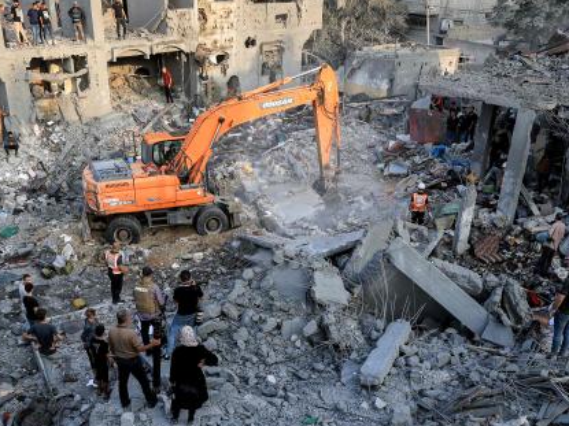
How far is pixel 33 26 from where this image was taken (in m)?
20.1

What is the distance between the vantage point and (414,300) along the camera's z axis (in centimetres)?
938

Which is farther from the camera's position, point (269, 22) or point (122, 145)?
point (269, 22)

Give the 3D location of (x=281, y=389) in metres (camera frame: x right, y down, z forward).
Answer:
(-0.03, 2.09, 7.32)

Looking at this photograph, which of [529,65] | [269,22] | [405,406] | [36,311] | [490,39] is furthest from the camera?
[490,39]

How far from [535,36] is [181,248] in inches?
1004

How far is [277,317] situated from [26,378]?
3.55 meters

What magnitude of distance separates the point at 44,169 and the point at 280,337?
37.1 feet

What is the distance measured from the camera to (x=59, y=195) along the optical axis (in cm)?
1546

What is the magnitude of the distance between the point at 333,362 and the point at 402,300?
76.4 inches

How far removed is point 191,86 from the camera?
79.6ft

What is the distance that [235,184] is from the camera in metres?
16.2

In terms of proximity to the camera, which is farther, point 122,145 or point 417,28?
point 417,28

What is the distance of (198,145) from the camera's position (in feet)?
42.1

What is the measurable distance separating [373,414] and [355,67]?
21325mm

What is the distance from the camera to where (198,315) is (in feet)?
29.2

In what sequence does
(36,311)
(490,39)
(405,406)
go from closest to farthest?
(405,406)
(36,311)
(490,39)

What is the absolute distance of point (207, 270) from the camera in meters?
11.7

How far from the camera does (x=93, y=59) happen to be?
2091 cm

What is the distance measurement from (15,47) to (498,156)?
14.0 m

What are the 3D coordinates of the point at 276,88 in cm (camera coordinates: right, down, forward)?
(-17, -251, 1346)

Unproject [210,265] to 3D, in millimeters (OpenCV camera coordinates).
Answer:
(-1396, 1008, 11994)

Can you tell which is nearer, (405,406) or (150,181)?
(405,406)
